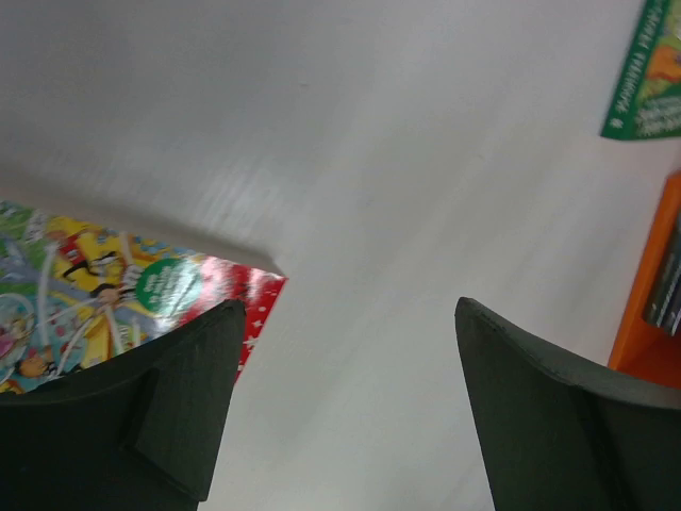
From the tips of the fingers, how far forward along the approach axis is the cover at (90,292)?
1.0in

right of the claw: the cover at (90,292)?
no

